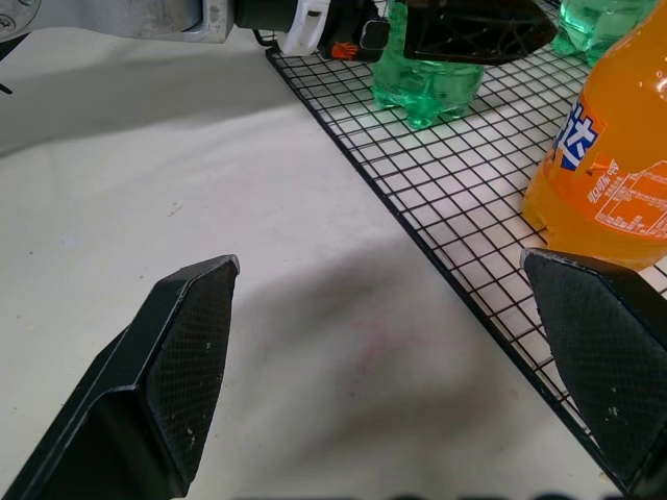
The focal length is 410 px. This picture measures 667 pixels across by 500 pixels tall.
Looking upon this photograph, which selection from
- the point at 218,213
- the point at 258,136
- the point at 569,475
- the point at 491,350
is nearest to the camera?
the point at 569,475

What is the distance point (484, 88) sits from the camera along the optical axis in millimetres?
274

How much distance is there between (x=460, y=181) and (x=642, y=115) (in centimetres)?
9.1

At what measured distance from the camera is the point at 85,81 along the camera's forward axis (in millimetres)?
247

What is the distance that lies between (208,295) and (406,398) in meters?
0.090

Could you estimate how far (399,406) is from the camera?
0.463ft

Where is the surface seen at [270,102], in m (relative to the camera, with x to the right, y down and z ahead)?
(-0.034, -0.089, 0.246)

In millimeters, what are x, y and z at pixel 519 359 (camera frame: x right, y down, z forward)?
(73, 42, 154)

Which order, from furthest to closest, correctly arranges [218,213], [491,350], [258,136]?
[258,136], [218,213], [491,350]

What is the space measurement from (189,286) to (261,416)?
7.7 cm

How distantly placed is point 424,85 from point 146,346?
0.702 feet

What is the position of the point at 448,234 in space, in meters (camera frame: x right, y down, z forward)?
(0.056, -0.007, 0.192)

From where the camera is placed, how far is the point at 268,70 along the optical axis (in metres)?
0.268

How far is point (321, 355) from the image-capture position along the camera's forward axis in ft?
0.495

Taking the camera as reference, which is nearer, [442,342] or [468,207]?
[442,342]

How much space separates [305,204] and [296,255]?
0.102 feet

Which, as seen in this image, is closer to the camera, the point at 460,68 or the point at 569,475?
the point at 569,475

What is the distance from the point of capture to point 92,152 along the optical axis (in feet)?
0.686

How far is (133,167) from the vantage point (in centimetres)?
20.4

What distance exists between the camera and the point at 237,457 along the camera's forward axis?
0.127 meters

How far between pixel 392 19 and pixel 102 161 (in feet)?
0.537

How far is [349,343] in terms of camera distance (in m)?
0.155

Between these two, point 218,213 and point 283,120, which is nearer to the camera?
point 218,213
